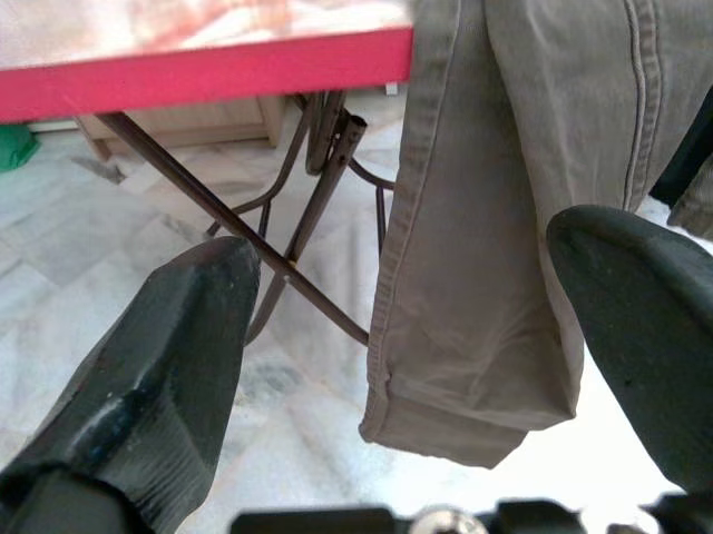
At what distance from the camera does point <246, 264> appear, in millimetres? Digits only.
95

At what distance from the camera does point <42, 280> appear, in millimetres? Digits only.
1150

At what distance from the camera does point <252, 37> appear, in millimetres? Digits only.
135

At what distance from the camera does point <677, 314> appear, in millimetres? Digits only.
64

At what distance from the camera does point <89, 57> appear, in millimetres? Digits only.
137

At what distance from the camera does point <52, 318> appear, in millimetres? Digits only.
1050

